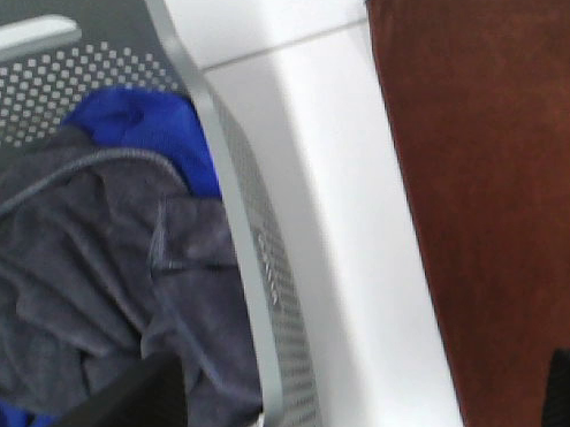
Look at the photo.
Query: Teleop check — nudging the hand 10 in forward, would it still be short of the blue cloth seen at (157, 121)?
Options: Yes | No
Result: Yes
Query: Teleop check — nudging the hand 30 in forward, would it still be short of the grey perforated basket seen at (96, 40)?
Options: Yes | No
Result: No
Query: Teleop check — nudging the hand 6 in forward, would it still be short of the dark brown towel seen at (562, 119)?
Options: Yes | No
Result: Yes
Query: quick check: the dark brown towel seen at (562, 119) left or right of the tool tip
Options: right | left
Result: right
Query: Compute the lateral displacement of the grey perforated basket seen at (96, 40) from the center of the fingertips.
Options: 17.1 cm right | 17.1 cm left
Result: 17.1 cm left
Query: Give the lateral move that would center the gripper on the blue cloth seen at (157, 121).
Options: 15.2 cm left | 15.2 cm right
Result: 15.2 cm left
